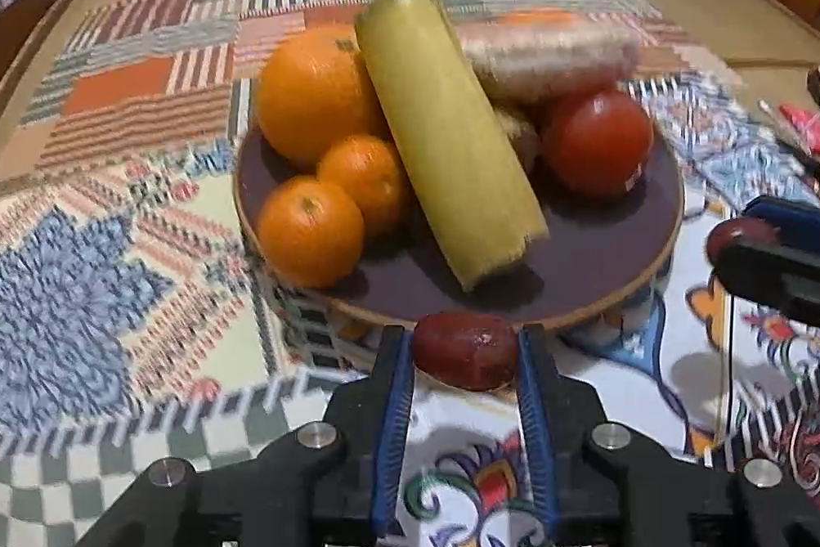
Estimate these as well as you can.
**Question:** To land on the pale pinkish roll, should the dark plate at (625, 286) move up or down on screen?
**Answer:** Up.

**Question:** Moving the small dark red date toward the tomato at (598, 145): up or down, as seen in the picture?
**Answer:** Up.

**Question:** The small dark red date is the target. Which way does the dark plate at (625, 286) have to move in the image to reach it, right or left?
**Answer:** Left.

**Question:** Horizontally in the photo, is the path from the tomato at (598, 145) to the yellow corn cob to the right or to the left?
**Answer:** Left.

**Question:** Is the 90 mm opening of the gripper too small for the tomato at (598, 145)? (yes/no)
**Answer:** No.

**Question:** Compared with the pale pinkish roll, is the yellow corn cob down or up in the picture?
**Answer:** Down.

